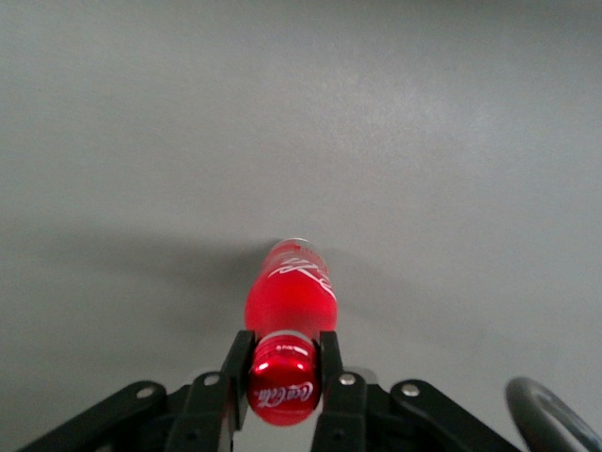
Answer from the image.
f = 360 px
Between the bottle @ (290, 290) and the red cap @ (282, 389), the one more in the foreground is the red cap.
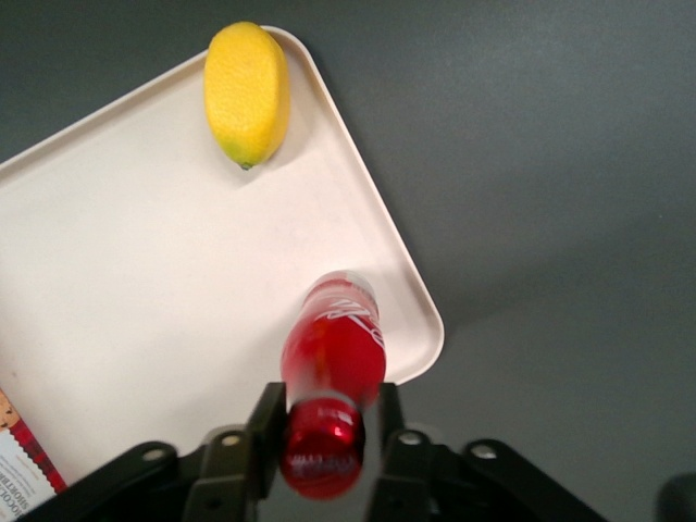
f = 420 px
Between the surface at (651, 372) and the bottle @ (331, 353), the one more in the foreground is the bottle @ (331, 353).
